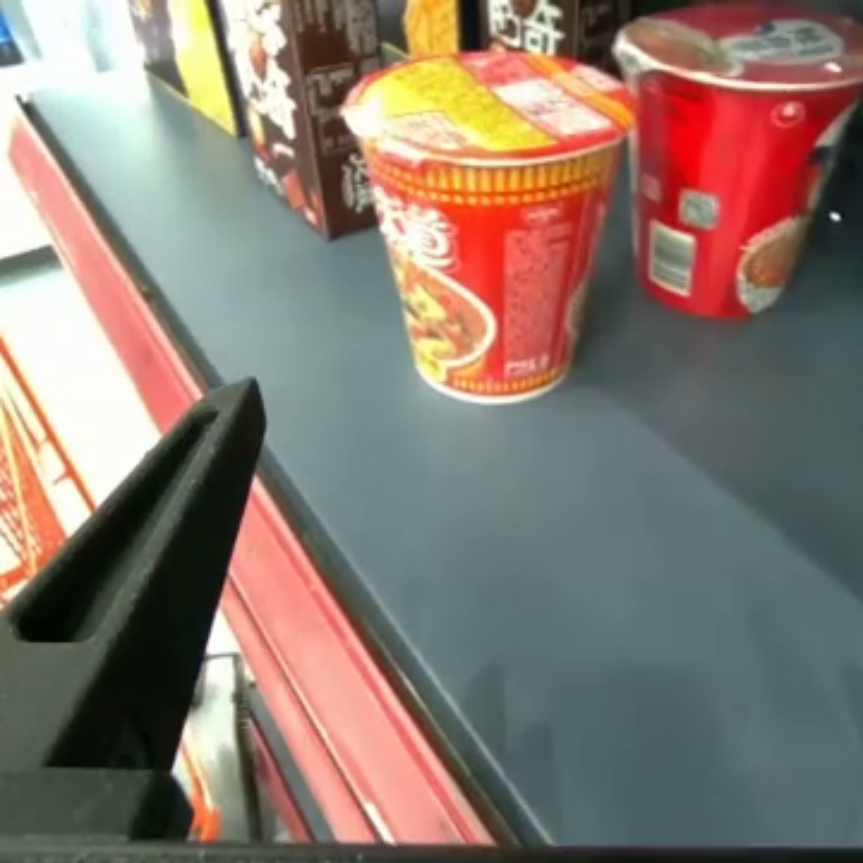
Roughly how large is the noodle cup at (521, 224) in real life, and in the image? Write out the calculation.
Actual size ≈ 12.4 cm
Edges: (472, 53), (563, 372)
Apparent size = √((563 - 472)² + (372 - 53)²) = 332 px
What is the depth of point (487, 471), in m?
0.290
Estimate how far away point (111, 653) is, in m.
0.075
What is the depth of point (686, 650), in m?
0.238
